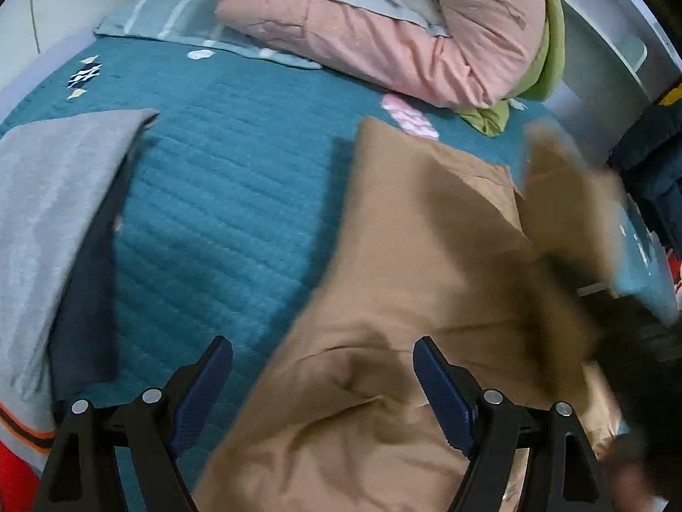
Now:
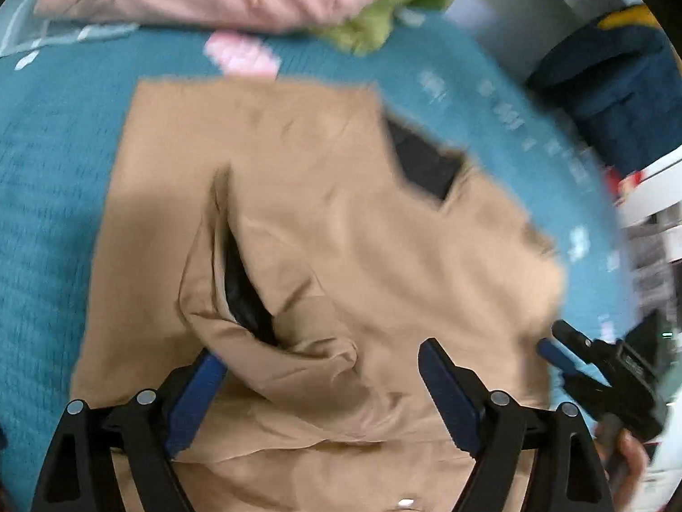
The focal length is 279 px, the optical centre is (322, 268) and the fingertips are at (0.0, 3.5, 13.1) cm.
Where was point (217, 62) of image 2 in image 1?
[395, 120]
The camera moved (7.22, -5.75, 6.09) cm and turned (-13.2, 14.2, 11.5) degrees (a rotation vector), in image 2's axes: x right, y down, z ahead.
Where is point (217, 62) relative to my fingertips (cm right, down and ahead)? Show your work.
Match in image 1: (395, 120)
Lens distortion: too large to triangulate
Estimated depth ≈ 18.8 cm
Right of the camera ≈ -9.6 cm
Down from the camera ≈ -18.7 cm
Offset = (right, down, depth) - fingertips = (-9.6, -18.7, 18.8) - (0.0, 3.5, 13.1) = (-9.6, -22.2, 5.7) cm
Between the fingers? no
